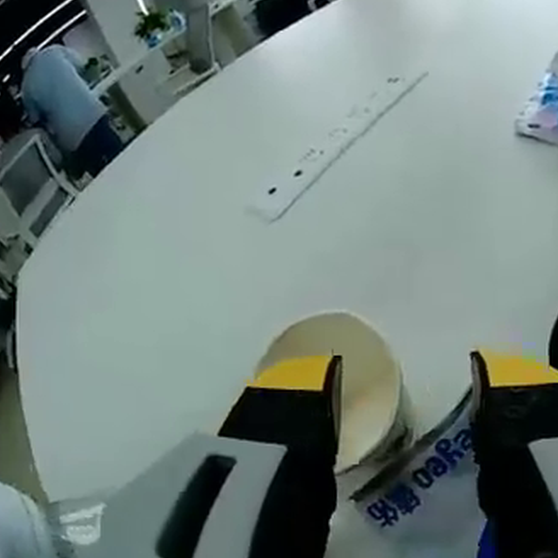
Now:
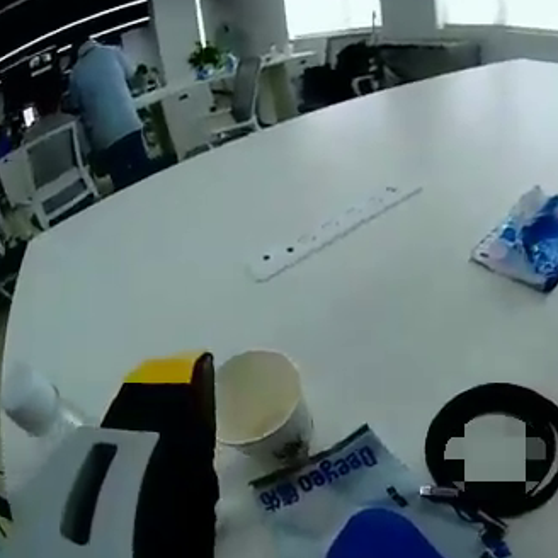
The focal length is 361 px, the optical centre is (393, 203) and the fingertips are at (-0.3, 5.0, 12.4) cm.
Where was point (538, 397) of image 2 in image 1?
out of view
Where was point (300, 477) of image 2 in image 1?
[413, 472]
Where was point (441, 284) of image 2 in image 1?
[490, 169]
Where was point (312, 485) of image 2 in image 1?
[432, 478]
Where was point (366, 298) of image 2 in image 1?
[410, 205]
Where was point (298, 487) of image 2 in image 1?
[415, 486]
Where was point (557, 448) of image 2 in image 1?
out of view
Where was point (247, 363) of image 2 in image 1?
[310, 334]
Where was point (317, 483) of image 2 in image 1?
[438, 474]
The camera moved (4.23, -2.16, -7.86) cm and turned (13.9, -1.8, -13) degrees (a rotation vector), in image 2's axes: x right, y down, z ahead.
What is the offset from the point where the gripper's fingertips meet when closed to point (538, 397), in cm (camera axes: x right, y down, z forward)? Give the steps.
In image 1: out of view, so can't triangulate
Estimated depth ≈ 23.7 cm
Right of the camera ≈ 11.4 cm
Down from the camera ≈ 15.2 cm
From the fingertips = (right, down, depth) - fingertips = (11.4, 15.2, 23.7) - (-0.3, 5.0, 12.4) = (11.7, 10.2, 11.3) cm
Is that point where the fingertips would close? no
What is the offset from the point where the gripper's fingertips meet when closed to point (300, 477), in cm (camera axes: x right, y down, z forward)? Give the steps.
In image 1: (413, 472)
Lens distortion: too large to triangulate
Estimated depth ≈ 18.6 cm
Right of the camera ≈ -6.3 cm
Down from the camera ≈ 18.5 cm
From the fingertips = (right, down, depth) - fingertips = (-6.3, 18.5, 18.6) - (-0.3, 5.0, 12.4) = (-6.0, 13.5, 6.2) cm
Is that point where the fingertips would close? no
